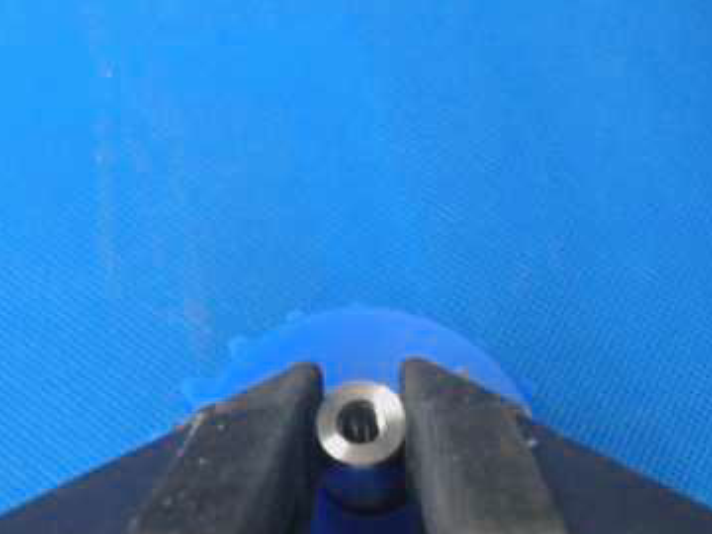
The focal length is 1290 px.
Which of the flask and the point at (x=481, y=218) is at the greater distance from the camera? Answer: Can't see any flask.
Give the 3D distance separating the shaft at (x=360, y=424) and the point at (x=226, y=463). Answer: 4.8 centimetres.
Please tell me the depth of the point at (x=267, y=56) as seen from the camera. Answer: 25.5 centimetres.
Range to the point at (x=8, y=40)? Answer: 25.4 centimetres.
